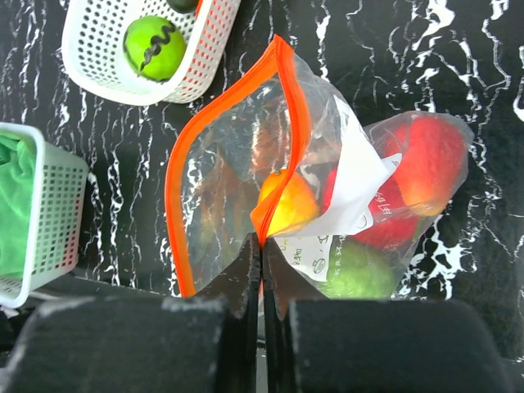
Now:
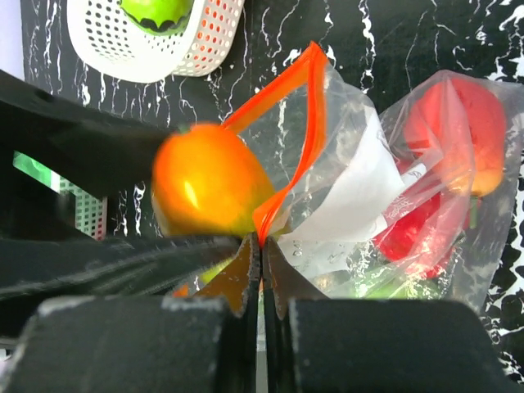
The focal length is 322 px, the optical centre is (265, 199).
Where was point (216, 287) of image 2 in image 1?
on the gripper
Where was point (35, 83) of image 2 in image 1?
[6, 101]
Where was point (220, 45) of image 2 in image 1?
[205, 78]
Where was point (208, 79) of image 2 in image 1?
[190, 106]
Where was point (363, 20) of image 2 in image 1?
[321, 68]
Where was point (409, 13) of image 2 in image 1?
[355, 66]
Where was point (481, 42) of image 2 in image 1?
[405, 90]
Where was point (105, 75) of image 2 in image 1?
[88, 97]
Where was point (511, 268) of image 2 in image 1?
[432, 257]
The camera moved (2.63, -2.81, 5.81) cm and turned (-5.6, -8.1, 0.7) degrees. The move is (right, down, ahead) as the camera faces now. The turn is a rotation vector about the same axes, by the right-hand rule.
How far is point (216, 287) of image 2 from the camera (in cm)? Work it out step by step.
In image 1: it moves with the camera, so can't triangulate
Depth by eye: about 8.6 cm
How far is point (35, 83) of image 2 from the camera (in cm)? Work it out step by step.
In image 1: (6, 101)
Lens distortion: small
Corrected for the turn = (6, 101) rotated by (5.6, 8.1, -0.7) degrees = (66, 80)
Parallax in x = 66 - 35 = 31 px
Pixels from centre = 66 - 265 = -199 px
Depth = (focal length * move right - pixels from centre * move ahead) / parallax = (322 * 2.63 - (-199) * 5.81) / 31 = (846.86 - (-1156.19)) / 31 = 2003.05 / 31 = 64.6 cm
